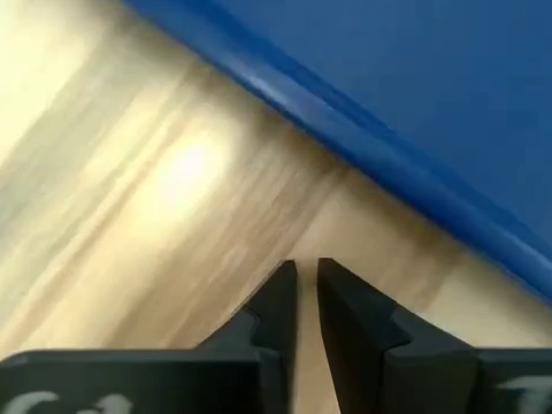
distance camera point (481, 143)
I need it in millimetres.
About 118 millimeters from the camera.

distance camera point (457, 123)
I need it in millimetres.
About 118 millimeters from the camera.

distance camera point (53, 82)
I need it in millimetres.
About 115 millimeters from the camera.

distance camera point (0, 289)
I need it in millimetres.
About 108 millimeters from the camera.

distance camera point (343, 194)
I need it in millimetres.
About 116 millimeters from the camera.

